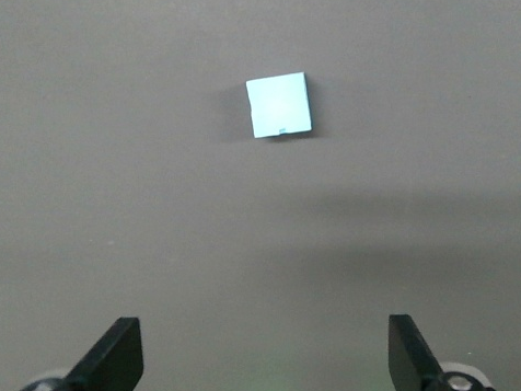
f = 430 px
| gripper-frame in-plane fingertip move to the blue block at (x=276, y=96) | left: 1 cm, up: 13 cm |
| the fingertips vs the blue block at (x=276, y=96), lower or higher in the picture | lower |
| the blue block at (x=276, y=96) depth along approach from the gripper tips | 29 cm |
